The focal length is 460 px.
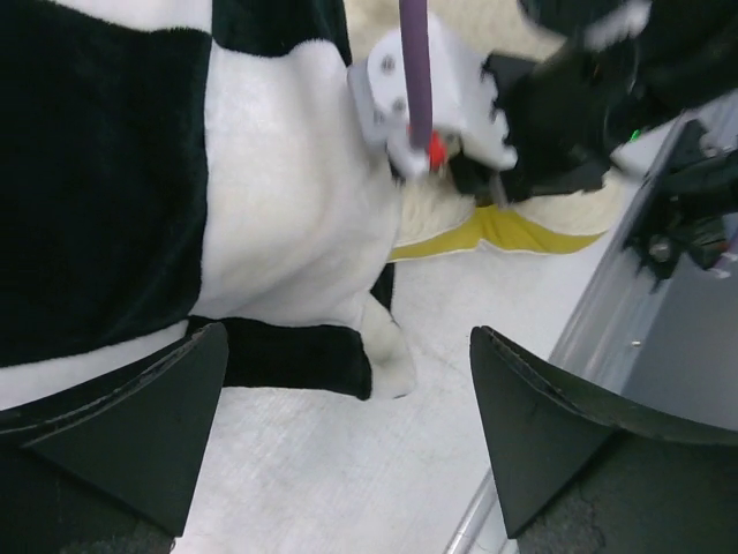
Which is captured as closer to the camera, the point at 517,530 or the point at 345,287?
the point at 517,530

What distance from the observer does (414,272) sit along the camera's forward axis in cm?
34.8

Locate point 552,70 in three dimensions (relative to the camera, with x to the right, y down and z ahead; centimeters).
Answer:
(8.8, -9.9, 20.7)

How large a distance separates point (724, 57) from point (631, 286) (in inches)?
12.45

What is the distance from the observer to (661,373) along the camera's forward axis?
446 mm

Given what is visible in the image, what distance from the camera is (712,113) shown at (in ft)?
1.676

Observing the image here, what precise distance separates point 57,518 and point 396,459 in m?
0.283

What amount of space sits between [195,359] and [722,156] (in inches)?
20.73

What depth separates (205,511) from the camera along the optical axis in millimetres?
272

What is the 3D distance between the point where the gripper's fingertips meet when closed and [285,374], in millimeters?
100

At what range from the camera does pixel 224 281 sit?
8.50 inches

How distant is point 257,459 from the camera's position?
0.288m

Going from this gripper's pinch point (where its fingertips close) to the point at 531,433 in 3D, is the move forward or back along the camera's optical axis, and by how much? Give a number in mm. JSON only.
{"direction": "back", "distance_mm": 54}

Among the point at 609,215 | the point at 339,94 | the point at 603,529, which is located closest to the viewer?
the point at 603,529

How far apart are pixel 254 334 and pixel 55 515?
174mm

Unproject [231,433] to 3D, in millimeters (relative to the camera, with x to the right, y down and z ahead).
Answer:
(-83, 94, 283)

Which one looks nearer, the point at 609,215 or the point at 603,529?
the point at 603,529

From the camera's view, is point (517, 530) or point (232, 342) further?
point (232, 342)

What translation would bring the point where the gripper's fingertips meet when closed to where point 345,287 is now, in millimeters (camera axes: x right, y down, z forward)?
(-5, -15, 92)

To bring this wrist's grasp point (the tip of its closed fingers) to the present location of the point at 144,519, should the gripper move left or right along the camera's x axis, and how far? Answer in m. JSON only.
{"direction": "left", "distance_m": 0.041}

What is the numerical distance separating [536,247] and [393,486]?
20.7 centimetres

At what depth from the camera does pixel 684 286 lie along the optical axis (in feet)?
1.552

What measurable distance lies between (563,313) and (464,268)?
0.368 feet

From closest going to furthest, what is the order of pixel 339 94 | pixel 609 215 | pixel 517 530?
pixel 517 530 → pixel 339 94 → pixel 609 215

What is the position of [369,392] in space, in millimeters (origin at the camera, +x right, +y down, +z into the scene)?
(3, 59, 242)

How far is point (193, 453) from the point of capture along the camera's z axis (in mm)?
120

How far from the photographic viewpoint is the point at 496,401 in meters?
0.120
